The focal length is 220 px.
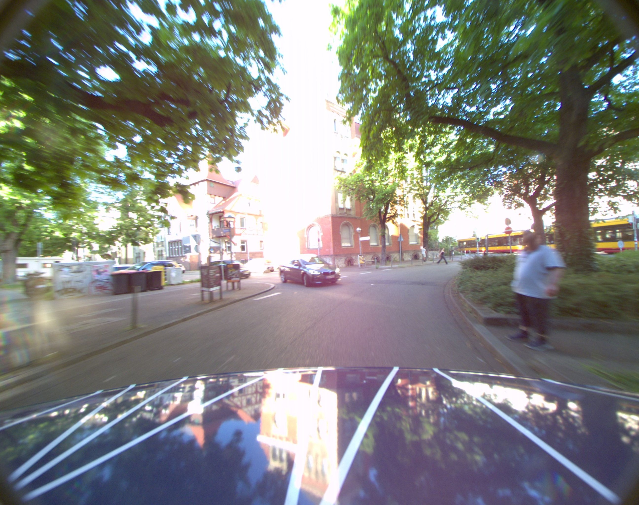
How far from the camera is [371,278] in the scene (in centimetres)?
1335

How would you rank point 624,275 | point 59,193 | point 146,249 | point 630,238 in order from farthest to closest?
point 146,249
point 630,238
point 624,275
point 59,193

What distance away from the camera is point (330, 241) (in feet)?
73.3

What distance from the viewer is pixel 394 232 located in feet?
91.5

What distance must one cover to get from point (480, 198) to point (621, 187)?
5252 mm

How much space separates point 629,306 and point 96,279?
17.6 metres

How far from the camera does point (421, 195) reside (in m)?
24.0

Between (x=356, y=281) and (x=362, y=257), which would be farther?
(x=362, y=257)

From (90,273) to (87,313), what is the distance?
507 cm

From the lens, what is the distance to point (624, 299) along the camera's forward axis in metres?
3.87

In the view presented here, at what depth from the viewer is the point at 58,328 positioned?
586cm

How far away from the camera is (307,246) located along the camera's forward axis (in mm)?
23760

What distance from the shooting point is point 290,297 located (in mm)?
8897

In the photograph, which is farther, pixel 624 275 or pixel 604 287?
pixel 624 275

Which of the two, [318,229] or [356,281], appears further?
[318,229]

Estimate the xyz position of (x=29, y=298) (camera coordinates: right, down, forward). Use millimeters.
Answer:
(-14347, 2139, 11074)

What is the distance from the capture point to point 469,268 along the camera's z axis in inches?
367

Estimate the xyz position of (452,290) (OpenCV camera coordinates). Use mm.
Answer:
(4874, 1302, 8264)

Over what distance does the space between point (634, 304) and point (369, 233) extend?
74.3 feet

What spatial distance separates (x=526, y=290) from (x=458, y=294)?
4.26 meters

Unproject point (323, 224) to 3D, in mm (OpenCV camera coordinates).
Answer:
(267, -2986, 22241)

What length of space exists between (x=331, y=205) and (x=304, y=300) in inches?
624

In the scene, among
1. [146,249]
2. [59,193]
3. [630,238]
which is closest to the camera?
[59,193]
